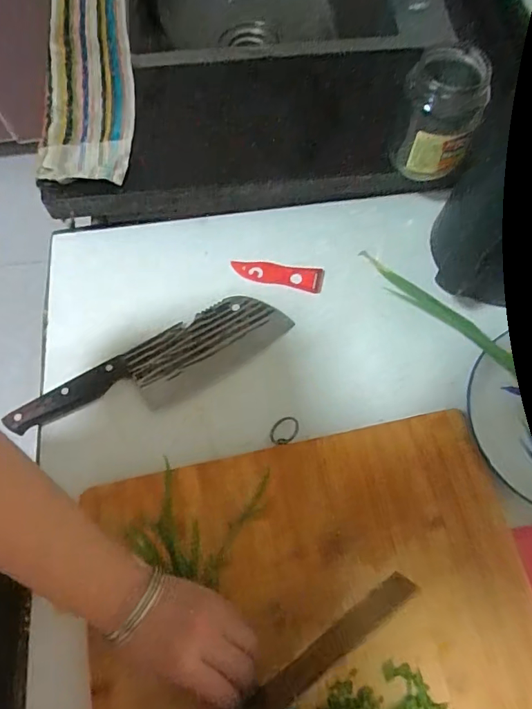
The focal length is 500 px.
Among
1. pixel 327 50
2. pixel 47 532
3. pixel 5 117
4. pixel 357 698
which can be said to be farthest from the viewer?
pixel 5 117

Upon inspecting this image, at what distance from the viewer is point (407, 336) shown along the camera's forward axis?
510 mm

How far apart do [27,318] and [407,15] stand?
1.12 meters

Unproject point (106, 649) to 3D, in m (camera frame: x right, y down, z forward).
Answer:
(-0.132, 0.243, 0.411)

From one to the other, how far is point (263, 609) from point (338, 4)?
103.5 centimetres

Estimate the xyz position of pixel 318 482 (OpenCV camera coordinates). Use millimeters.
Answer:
(48, 116, 450)

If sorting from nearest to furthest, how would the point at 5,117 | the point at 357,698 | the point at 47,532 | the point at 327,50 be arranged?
the point at 47,532 → the point at 357,698 → the point at 327,50 → the point at 5,117

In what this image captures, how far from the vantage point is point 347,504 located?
0.44 meters

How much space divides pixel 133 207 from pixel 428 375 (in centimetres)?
37.7

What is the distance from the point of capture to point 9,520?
0.31 metres

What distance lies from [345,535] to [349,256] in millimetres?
306

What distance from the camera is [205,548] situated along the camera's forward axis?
1.414ft

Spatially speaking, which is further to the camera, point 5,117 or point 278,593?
point 5,117

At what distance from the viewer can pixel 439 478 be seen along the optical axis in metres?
0.45

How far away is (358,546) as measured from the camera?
1.408 feet

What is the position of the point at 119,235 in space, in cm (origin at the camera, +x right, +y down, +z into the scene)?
(-18.1, -14.7, 61.3)

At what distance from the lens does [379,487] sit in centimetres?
44.7

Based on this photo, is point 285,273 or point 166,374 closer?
point 166,374

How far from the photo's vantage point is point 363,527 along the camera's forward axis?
43.5cm

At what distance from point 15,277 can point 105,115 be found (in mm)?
978

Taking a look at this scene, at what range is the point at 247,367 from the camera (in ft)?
1.70

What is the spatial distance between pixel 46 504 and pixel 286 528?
0.21 metres

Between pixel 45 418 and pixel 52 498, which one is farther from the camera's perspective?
pixel 45 418
